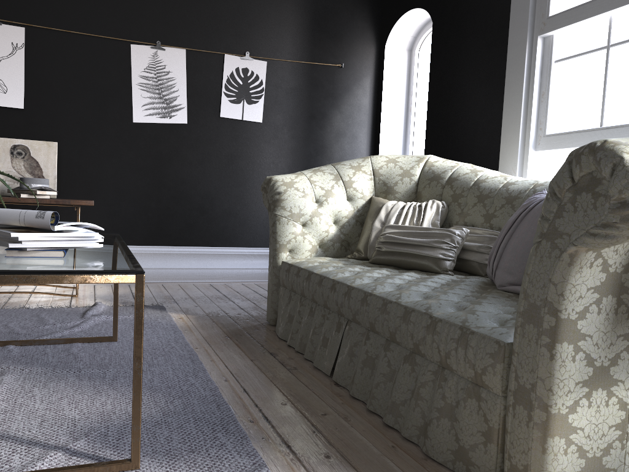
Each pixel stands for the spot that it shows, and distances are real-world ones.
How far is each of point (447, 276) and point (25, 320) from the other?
2.42 metres

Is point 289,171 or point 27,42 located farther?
point 289,171

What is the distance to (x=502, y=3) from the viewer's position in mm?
3912

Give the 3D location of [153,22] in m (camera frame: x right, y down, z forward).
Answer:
(-1.39, -1.95, 4.73)

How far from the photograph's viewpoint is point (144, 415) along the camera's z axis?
1.89 meters

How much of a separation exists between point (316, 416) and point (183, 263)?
328 centimetres

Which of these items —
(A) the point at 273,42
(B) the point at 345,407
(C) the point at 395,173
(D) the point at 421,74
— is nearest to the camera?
(B) the point at 345,407

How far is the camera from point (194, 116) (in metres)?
4.93

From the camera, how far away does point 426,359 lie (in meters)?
1.84

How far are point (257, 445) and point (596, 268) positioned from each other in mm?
1113

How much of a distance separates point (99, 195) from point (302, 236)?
7.33 feet

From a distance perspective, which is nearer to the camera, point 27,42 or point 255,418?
point 255,418

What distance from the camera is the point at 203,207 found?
5.03 m

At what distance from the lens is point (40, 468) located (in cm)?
149

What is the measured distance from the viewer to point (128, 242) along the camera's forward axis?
4812mm

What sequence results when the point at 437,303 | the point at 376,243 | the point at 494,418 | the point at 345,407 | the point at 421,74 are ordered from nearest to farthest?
the point at 494,418 → the point at 437,303 → the point at 345,407 → the point at 376,243 → the point at 421,74

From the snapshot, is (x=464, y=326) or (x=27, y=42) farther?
(x=27, y=42)

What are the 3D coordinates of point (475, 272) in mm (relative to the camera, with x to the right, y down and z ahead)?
(803, 128, 2711)

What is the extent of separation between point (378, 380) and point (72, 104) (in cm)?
377

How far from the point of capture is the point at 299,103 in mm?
5291

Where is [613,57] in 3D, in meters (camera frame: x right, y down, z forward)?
(1.67, -1.06, 3.04)

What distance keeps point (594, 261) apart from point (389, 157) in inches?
96.2

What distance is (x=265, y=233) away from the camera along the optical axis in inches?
208
